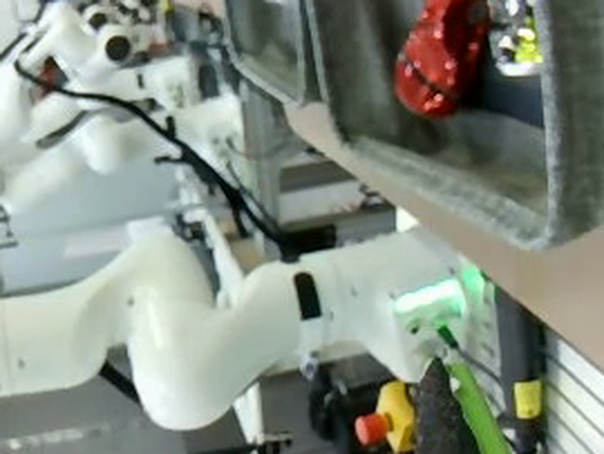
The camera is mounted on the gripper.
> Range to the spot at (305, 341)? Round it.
37 inches
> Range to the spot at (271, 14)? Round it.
36 inches
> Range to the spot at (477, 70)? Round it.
20 inches
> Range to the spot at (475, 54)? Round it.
20 inches
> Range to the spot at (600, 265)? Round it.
18 inches
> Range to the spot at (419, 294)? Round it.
37 inches
